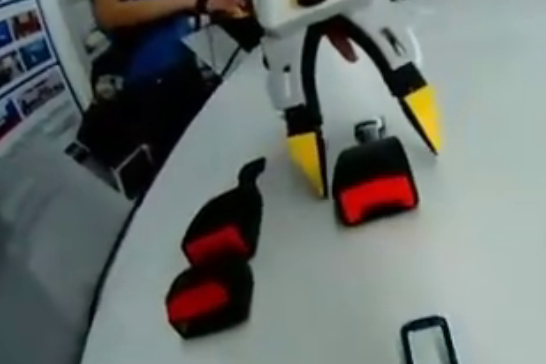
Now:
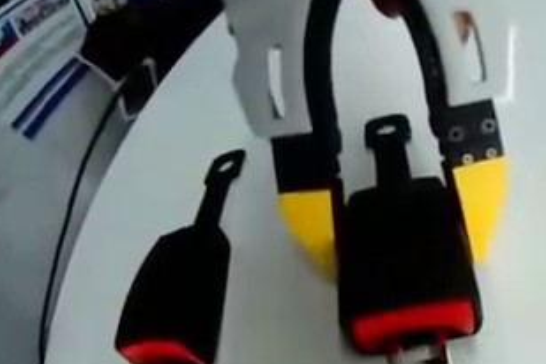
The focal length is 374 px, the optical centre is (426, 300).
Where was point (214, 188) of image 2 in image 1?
[247, 177]
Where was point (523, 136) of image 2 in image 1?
[454, 118]
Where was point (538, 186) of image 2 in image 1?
[463, 138]
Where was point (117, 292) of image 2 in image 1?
[169, 252]
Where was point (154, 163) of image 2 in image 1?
[190, 181]
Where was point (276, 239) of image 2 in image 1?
[295, 193]
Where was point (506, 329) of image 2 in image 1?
[447, 200]
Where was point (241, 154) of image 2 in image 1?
[263, 159]
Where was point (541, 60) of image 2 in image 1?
[468, 78]
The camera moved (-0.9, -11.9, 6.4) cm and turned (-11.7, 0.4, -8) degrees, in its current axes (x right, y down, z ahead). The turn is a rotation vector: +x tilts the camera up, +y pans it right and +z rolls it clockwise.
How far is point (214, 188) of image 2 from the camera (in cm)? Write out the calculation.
In image 1: (247, 177)
Lens distortion: too large to triangulate
Depth ≈ 19.9 cm
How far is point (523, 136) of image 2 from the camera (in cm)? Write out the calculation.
In image 1: (454, 118)
Lens distortion: too large to triangulate
Depth ≈ 20.5 cm
